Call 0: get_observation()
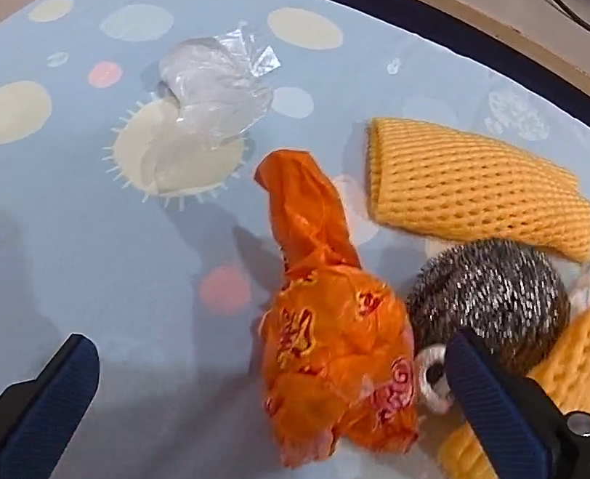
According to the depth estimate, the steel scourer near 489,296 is 13.4 centimetres from the camera.
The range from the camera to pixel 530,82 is 32.2 centimetres.
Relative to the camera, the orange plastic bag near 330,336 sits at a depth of 12.0 centimetres.
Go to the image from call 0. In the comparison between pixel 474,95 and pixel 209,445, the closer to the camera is pixel 209,445.
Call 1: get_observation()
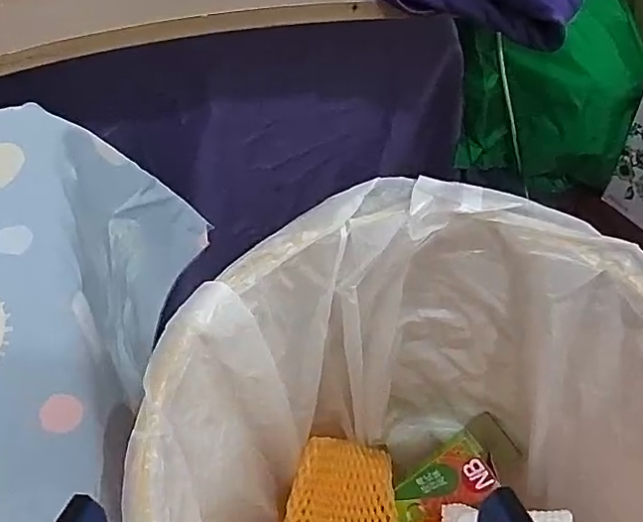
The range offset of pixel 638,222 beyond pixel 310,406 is 39.2 centimetres.
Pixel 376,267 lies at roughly 27.8 centimetres from the camera.
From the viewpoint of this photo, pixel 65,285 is 28.8 centimetres away.
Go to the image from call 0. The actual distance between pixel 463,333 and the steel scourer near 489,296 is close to 3.3 centimetres.
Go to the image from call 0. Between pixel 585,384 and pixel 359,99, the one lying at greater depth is pixel 359,99.
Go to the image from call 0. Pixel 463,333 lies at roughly 10.8 centimetres from the camera.
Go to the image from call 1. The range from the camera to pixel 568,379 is 29.7 centimetres.
